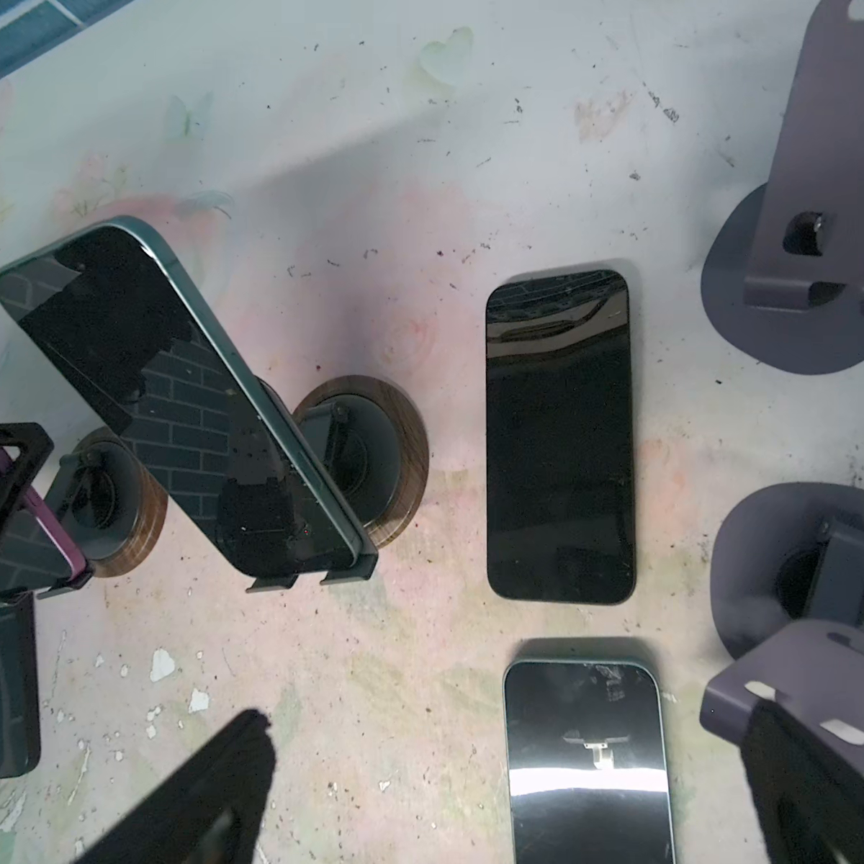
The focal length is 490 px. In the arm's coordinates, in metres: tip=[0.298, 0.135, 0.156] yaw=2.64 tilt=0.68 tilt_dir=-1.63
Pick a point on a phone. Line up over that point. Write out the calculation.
Phone: pixel (558, 355)
Where the gripper would land: (594, 608)
Gap right in the image ≈ -0.014 m
Gap up in the image ≈ 0.112 m
Image right, in the arm's axes = (cos(yaw), sin(yaw)) = (cos(2.64), sin(2.64)) = (-0.877, 0.481)
Image up, in the arm's axes = (-sin(yaw), cos(yaw)) = (-0.481, -0.877)
Move = gap right × image right + gap up × image up = -0.014 × (-0.877, 0.481) + 0.112 × (-0.481, -0.877) = (-0.042, -0.105) m
Target = tip + move = (0.298, 0.135) + (-0.042, -0.105) = (0.256, 0.030) m
Length of the move = √((-0.042)² + (-0.105)²) = 0.113 m
Already lined up (within 0.02 m)? 0.113 ≥ 0.02, so no
